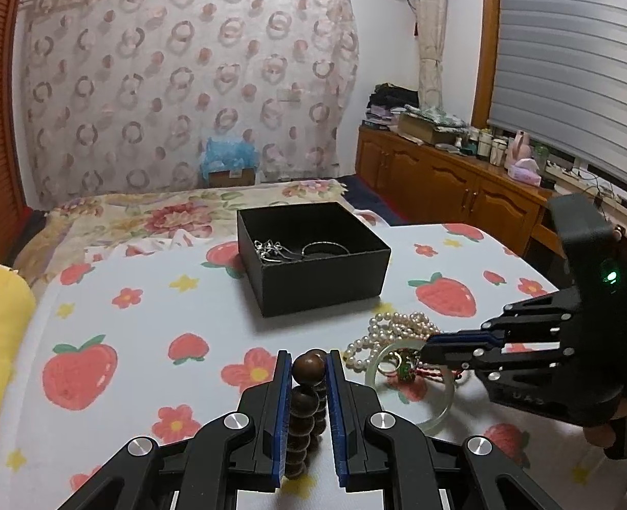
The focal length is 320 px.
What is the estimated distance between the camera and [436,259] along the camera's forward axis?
16.17 inches

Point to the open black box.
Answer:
(310, 256)

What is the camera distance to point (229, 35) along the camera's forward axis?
1.621m

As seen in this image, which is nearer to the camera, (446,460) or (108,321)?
(446,460)

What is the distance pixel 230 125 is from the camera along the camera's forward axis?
195.1 cm

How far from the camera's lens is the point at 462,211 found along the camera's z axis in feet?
5.017

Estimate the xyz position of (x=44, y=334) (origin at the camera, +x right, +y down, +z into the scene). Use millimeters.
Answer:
(-273, 73, 224)

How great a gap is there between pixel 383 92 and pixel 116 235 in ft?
6.458

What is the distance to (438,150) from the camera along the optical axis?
1.644m

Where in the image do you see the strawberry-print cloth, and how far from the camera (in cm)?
(131, 333), 24.8 cm

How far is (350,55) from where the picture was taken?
194.5cm

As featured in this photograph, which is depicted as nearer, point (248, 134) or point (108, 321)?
point (108, 321)

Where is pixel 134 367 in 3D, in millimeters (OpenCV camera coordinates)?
(-147, 90, 216)

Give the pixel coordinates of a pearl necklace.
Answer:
[392, 328]

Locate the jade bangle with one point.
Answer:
[412, 395]

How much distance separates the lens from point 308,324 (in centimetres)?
28.4

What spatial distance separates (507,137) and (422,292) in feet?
6.063

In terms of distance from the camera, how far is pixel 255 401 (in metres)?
0.087

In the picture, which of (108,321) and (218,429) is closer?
(218,429)

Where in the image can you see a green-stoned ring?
(405, 369)

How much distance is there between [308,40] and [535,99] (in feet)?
4.922

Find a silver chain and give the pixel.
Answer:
[272, 249]

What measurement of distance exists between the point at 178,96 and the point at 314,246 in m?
1.863
